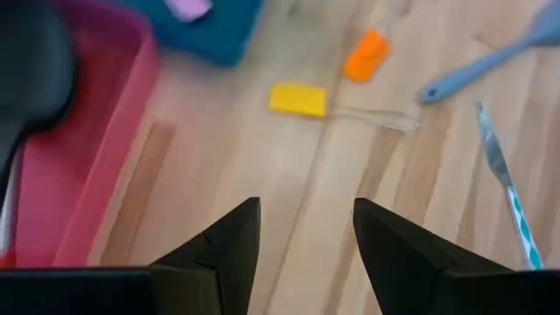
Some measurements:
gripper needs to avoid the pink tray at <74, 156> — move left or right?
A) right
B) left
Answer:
A
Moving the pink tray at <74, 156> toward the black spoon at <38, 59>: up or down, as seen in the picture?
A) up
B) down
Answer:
A
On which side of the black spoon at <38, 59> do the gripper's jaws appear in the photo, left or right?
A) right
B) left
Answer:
A
